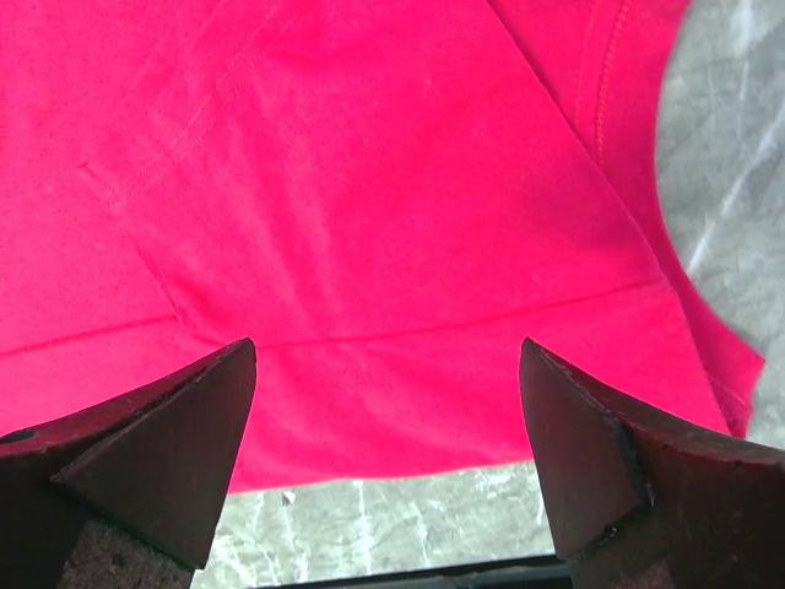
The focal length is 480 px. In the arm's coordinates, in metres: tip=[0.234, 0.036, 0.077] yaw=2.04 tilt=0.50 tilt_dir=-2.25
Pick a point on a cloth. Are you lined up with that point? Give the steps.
Cloth: at (358, 187)
Where the gripper would land: (425, 274)
Gap right in the picture ≈ -0.028 m
Gap up in the picture ≈ 0.036 m
Picture right, in the arm's axes = (cos(yaw), sin(yaw)) = (cos(2.04), sin(2.04)) = (-0.452, 0.892)
Picture up, in the arm's axes = (-sin(yaw), cos(yaw)) = (-0.892, -0.452)
Move = gap right · picture right + gap up · picture up = -0.028 · (-0.452, 0.892) + 0.036 · (-0.892, -0.452) = (-0.019, -0.041) m
Goal = tip + move = (0.234, 0.036) + (-0.019, -0.041) = (0.215, -0.005) m
Length of the move = √((-0.019)² + (-0.041)²) = 0.045 m
Lined up (within 0.02 m)? 0.045 ≥ 0.02, so no
